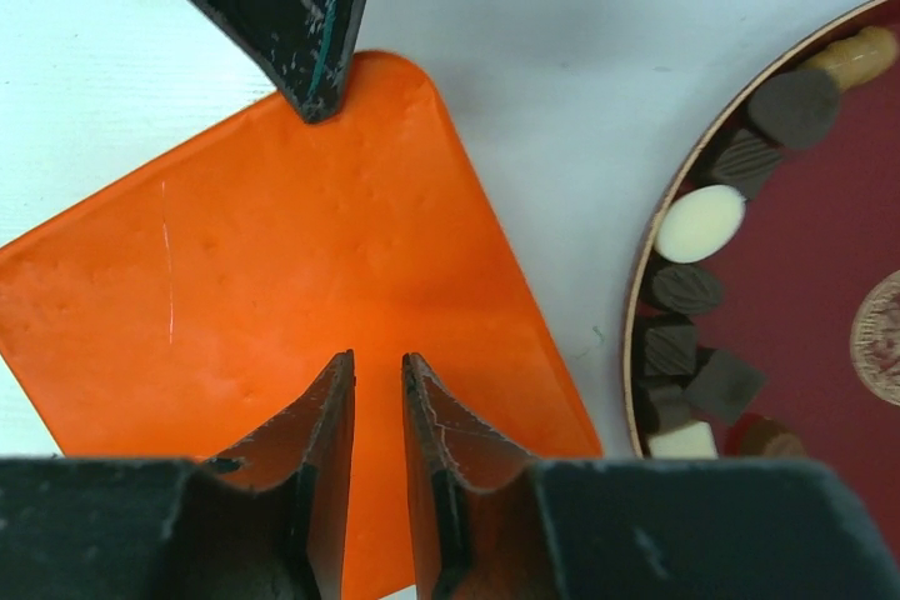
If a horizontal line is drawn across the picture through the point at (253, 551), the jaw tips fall above it.
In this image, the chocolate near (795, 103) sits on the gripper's right.
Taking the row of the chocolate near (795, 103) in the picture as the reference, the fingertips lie below it.
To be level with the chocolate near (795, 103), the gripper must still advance 12.0 cm.
